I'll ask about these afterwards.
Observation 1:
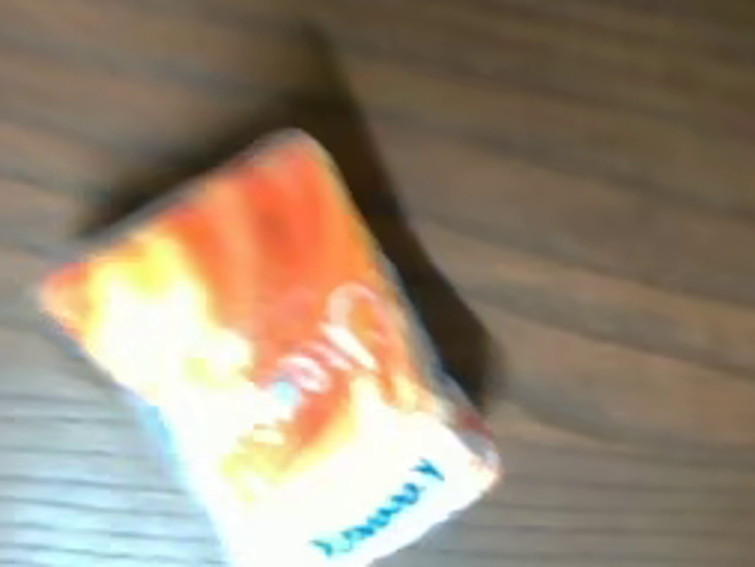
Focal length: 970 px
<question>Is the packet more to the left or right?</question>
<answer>left</answer>
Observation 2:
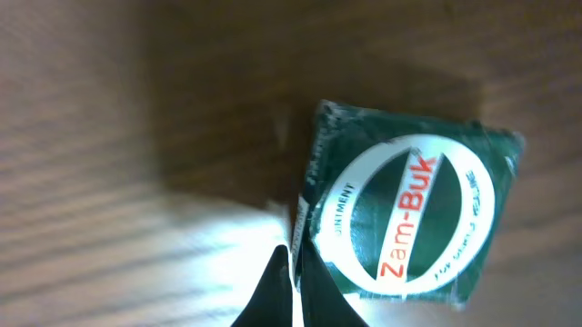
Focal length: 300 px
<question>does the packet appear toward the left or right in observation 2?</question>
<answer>right</answer>
